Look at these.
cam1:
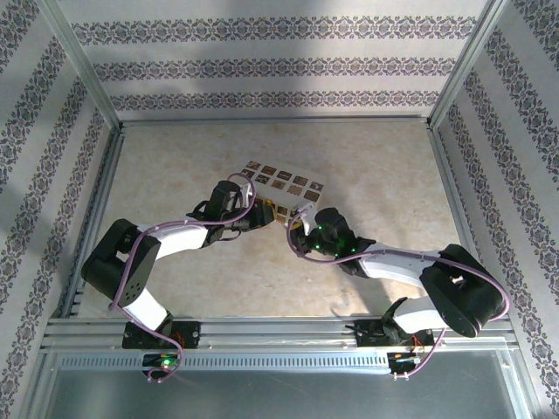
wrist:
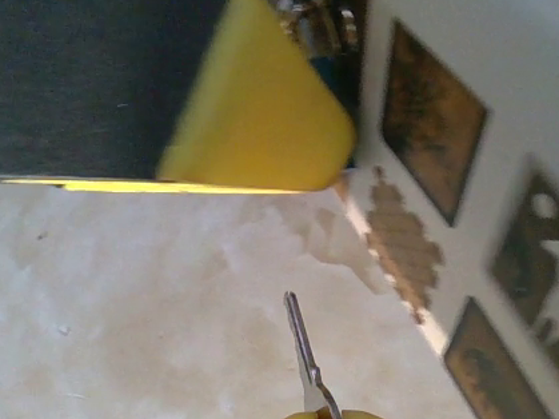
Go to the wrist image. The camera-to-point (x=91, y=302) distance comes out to 23.0 cm.
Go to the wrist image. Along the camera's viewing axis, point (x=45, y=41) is 8.2 cm out.
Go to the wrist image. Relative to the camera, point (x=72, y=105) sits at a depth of 8.4 cm.
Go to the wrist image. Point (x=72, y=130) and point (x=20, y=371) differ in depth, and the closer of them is point (x=72, y=130).
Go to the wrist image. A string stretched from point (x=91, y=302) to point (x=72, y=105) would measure 16.5 cm.
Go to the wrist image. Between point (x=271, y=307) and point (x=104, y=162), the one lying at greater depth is point (x=271, y=307).
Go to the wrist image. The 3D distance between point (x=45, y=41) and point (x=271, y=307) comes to 13.6 cm.
